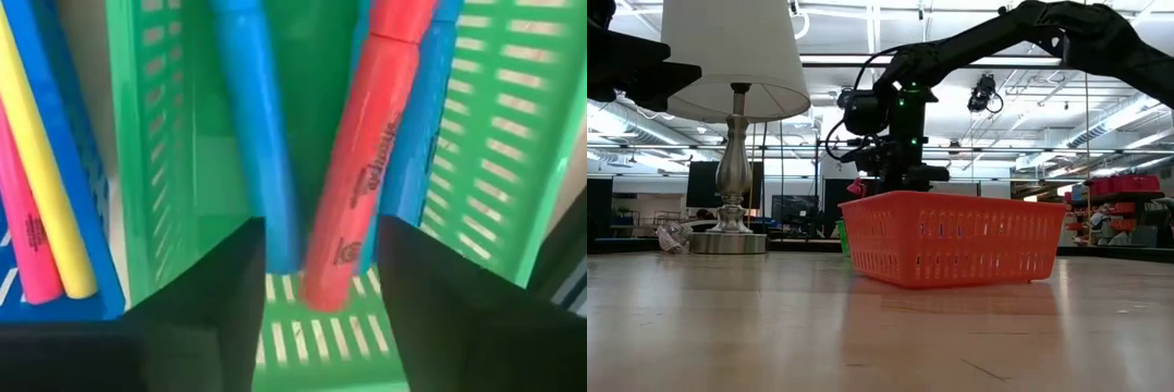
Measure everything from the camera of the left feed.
* **the blue marker at (242, 82) left-right relation to gripper:** Left.
* **sideways and up-down gripper shift to the green tray at (150, 120):** Left: 0.041 meters, up: 0.031 meters.
* **left-right and up-down from the gripper axis to the red marker at (371, 120):** Right: 0.014 meters, up: 0.025 meters.
* **jaw tips to the blue marker at (242, 82) forward along the gripper's axis:** 0.026 meters.
